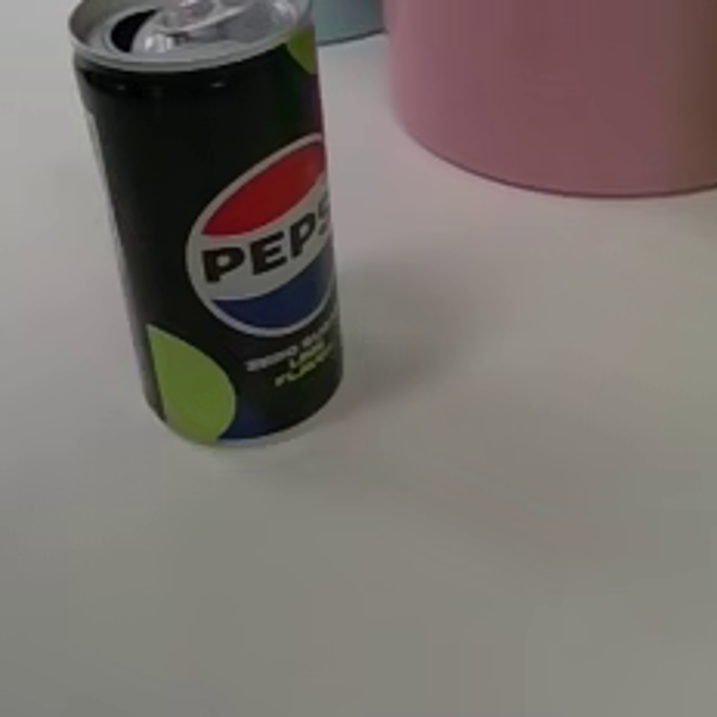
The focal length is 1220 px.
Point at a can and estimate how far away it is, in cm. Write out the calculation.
Pixel: (208, 134)
Edge pixels: (113, 215), (324, 189)
Span in the image = √((324 - 113)² + (215 - 189)²) = 213 px
Actual span ≈ 4.6 cm
Distance from the camera = focal length · actual span / span in the image = 1220 · 4.6 / 213 = 26.3 cm
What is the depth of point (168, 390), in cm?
28.8
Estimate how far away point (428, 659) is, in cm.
24.0
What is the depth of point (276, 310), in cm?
27.2
